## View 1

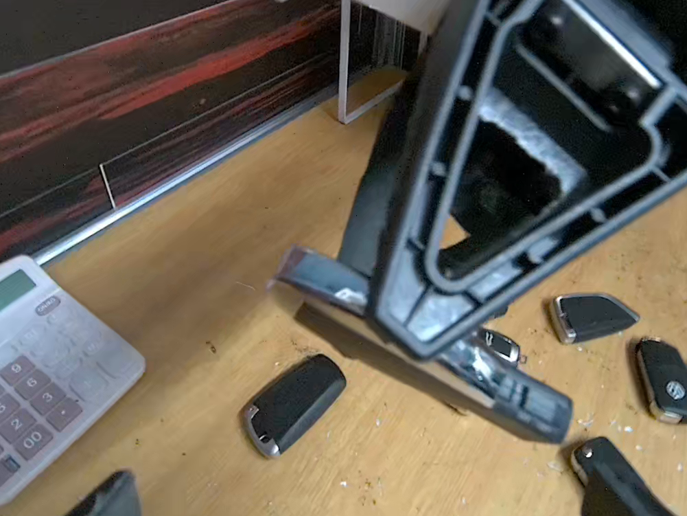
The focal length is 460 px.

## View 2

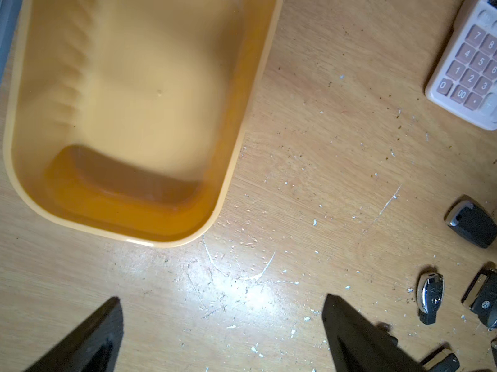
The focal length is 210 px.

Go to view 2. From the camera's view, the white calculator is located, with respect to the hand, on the right.
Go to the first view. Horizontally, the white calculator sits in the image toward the left.
